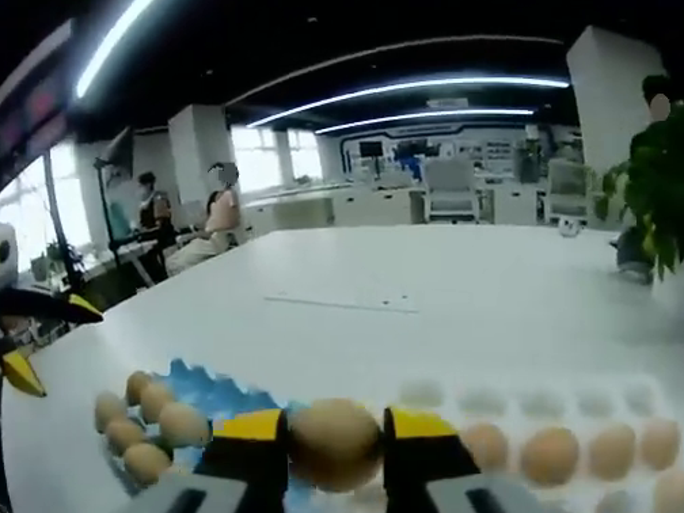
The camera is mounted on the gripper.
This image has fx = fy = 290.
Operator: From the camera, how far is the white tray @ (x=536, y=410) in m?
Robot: 0.152
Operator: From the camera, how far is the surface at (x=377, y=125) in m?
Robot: 6.268
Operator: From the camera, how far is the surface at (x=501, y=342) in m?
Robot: 0.287
